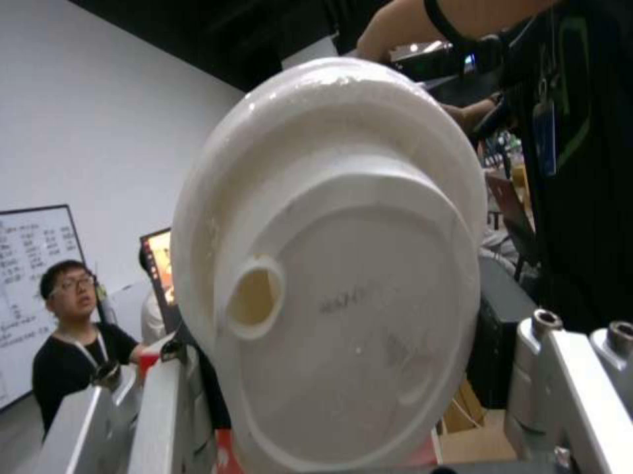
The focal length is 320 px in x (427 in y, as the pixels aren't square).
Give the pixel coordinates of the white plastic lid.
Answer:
[337,264]

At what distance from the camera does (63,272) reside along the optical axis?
4.482 feet

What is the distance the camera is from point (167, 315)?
3.687 feet

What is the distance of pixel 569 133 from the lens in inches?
22.90

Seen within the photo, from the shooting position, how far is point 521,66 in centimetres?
64.8

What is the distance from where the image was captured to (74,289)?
53.42 inches

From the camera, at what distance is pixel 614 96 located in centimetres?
51.0

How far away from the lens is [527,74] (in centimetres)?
64.5

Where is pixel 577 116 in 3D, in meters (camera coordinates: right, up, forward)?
(0.465, 0.161, 0.563)

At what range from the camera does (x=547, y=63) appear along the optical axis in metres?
0.603
